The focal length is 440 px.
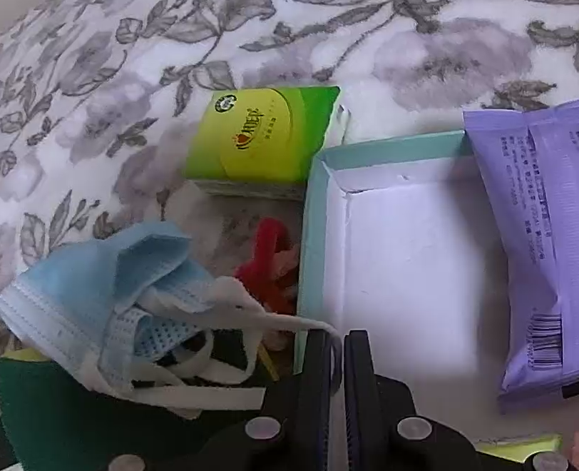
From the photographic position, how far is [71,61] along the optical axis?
0.336 m

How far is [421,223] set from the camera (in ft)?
0.528

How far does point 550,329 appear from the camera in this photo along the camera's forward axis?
0.105m

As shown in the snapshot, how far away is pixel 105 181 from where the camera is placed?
24.7cm

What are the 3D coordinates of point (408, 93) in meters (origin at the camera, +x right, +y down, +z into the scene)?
(0.054, -0.065, 0.188)

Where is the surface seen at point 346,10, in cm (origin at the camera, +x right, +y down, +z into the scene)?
(3.0, -12.8, 22.4)

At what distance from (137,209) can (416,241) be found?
0.146m

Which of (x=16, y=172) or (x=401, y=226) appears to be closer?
(x=401, y=226)

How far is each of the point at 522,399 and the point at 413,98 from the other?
0.442 feet

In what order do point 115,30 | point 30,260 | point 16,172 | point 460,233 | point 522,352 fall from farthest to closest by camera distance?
point 115,30, point 16,172, point 30,260, point 460,233, point 522,352

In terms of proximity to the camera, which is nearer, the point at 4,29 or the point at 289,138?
the point at 289,138

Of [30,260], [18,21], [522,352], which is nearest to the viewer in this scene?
[522,352]

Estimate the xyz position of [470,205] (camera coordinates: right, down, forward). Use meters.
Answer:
(0.069, -0.011, 0.156)

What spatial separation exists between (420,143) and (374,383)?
8.8cm

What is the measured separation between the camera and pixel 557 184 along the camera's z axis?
11.1cm

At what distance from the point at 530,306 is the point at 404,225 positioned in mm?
62

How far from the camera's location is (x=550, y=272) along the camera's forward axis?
10.6 centimetres

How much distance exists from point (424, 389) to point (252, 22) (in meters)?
0.228

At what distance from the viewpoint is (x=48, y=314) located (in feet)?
0.410

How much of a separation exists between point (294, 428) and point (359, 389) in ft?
0.060

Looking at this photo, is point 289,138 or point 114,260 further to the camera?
point 289,138

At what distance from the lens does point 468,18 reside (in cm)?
19.2

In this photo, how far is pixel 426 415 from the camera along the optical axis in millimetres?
135
